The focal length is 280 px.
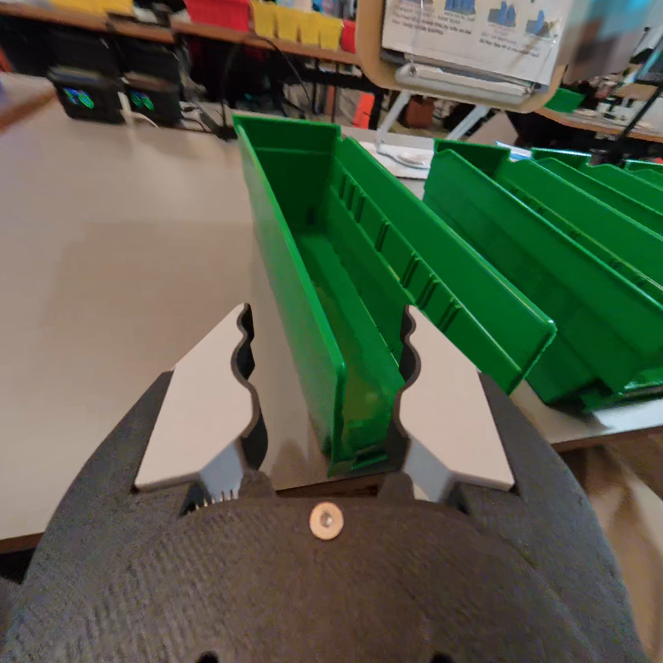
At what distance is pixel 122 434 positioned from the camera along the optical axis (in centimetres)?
6.9

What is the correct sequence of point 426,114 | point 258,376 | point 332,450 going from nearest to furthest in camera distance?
point 332,450 < point 258,376 < point 426,114

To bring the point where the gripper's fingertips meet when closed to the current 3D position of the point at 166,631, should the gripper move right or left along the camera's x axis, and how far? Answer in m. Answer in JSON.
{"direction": "left", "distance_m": 0.023}

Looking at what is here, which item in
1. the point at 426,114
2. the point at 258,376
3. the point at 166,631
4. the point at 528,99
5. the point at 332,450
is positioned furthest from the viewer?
the point at 426,114

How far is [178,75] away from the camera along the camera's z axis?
0.476 metres

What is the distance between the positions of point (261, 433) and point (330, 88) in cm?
464.5

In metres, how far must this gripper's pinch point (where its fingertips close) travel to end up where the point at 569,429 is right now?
0.209

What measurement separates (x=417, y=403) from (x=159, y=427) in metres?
0.069

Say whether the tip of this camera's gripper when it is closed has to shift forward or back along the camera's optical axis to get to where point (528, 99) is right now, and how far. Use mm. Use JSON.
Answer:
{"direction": "forward", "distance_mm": 292}

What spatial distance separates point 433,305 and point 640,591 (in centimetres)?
28.6

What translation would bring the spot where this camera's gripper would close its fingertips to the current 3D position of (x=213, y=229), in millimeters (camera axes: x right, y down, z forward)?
(-129, -97, 153)

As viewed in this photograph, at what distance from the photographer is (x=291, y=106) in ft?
10.485

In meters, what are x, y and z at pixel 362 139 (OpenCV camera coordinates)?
(0.069, -0.431, 0.624)

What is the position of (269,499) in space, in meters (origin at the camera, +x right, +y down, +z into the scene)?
(-0.012, 0.032, 0.054)

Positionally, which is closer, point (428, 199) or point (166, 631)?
point (166, 631)

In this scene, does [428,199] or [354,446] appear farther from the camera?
[428,199]

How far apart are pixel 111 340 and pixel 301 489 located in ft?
0.548

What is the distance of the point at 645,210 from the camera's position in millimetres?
263

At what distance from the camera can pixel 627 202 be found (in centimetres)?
27.5

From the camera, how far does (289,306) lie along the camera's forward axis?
16.5 centimetres

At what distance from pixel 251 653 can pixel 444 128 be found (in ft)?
17.758

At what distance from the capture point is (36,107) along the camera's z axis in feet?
1.499

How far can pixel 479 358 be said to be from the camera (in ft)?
0.503

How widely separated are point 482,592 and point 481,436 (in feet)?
0.111

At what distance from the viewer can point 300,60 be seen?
4.948ft

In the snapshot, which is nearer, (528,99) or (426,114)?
(528,99)

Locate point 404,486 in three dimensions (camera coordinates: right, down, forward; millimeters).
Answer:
(15, 33, 59)
